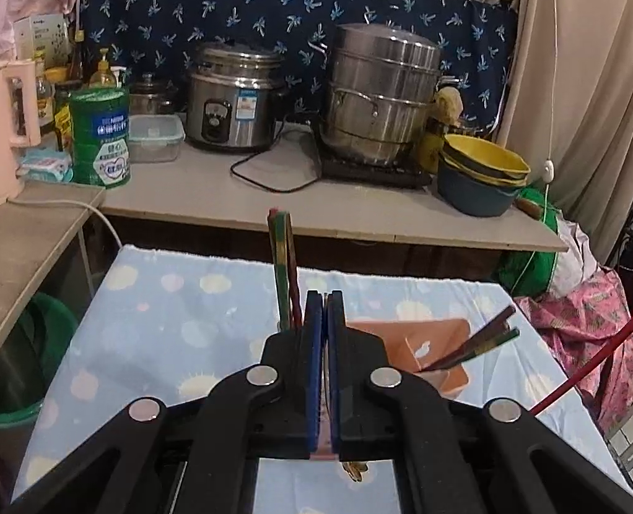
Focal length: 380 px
sensor-to-point [64, 469] distance:
4.9 centimetres
point [73, 26] observed depth:
88.6 centimetres
point [316, 42] distance from lens:
101.4 centimetres
straight-line distance point [386, 49] to point [316, 42]:
38.4 centimetres
